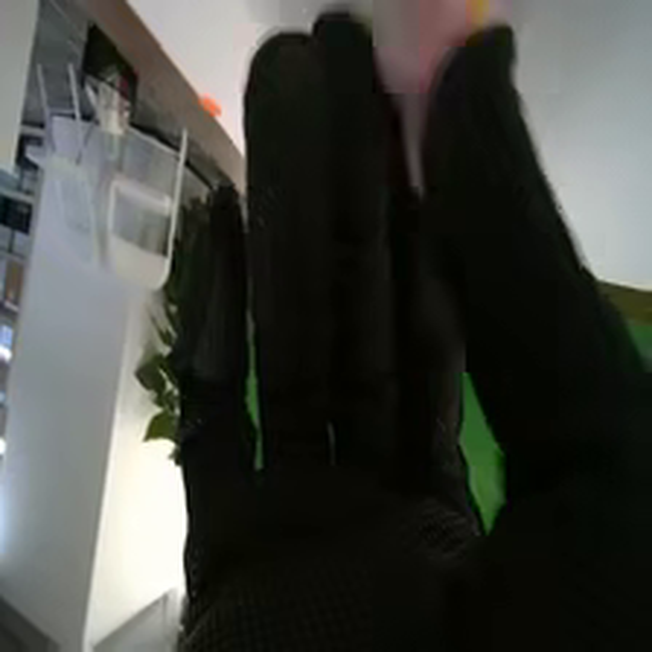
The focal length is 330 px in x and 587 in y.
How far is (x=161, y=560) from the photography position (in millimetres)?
2725

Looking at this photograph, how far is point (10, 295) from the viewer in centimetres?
324.6

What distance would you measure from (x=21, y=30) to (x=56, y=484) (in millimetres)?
1710

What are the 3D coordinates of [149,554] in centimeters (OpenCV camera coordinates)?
(-143.5, 104.0, 261.1)

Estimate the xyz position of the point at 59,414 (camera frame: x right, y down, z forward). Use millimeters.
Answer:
(-1972, 375, 2382)

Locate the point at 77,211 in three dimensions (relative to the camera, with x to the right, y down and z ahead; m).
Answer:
(-1.856, -0.467, 2.398)

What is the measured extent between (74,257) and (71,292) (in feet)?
0.487

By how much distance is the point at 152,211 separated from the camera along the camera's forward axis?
2.320 metres

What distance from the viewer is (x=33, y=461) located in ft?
7.904

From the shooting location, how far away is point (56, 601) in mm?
2291

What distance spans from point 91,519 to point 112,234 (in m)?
1.133

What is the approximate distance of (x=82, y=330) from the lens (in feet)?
7.819

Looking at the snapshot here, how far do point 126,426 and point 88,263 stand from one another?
2.440 feet

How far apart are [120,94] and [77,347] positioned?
54.50 inches

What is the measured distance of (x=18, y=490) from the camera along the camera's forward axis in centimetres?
242.4

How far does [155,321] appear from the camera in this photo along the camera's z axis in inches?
97.53

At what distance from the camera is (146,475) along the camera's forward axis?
251.0 centimetres

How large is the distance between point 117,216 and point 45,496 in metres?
1.262
